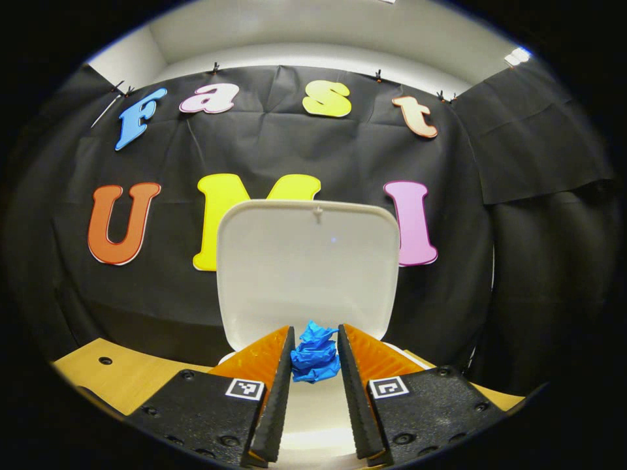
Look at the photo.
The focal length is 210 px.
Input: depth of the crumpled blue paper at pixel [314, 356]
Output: The crumpled blue paper at pixel [314, 356] sits about 11.2 centimeters away.
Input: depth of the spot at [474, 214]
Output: The spot at [474, 214] sits about 60.1 centimeters away.
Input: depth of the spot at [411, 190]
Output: The spot at [411, 190] sits about 60.4 centimeters away.
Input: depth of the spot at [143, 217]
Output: The spot at [143, 217] sits about 44.3 centimeters away.
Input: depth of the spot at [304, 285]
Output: The spot at [304, 285] sits about 20.0 centimeters away.
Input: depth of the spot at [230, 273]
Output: The spot at [230, 273] sits about 18.5 centimeters away.
